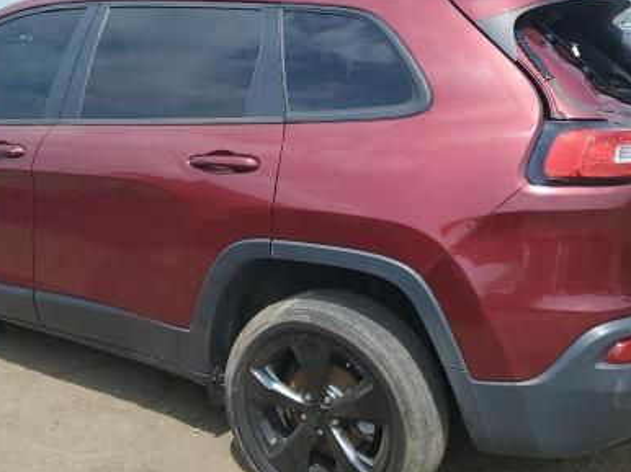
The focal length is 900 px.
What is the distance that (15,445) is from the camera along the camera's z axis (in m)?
3.42

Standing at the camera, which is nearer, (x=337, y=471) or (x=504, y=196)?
(x=504, y=196)

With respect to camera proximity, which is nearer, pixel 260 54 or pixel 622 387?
pixel 622 387

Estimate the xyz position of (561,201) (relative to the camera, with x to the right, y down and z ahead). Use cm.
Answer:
(66, -9, 248)

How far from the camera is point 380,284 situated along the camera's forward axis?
293cm

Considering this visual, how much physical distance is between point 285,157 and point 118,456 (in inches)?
53.7

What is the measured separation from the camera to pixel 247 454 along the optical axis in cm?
312

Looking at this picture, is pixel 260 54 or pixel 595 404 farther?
pixel 260 54

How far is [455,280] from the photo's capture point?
8.49ft

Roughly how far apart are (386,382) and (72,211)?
4.66 ft

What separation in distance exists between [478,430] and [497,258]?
1.80ft

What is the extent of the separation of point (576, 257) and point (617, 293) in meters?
0.17

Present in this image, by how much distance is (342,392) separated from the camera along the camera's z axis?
114 inches

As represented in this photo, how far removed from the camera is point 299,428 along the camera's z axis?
2.98 meters

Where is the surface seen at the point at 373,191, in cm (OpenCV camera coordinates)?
(17, -13, 268)

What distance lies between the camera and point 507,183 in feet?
8.24

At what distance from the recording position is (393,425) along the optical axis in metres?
2.76

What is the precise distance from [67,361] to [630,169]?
2.77 m

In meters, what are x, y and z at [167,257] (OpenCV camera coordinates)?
(-0.53, 0.08, 3.16)

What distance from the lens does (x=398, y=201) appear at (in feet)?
8.64

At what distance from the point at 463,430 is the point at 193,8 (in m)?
1.94
